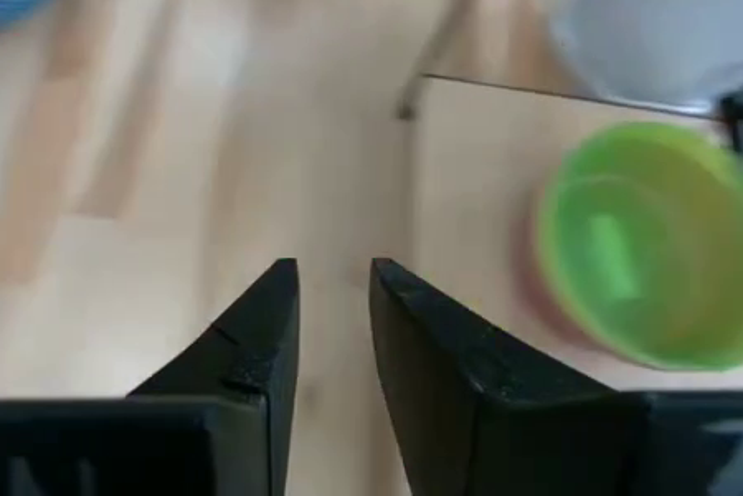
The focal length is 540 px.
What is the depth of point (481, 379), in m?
0.06
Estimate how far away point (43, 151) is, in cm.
34.2
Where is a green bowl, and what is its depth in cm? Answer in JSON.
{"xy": [662, 255], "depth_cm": 27.2}
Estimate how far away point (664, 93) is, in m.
0.34
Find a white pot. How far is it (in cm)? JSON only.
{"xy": [677, 27], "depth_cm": 29.9}
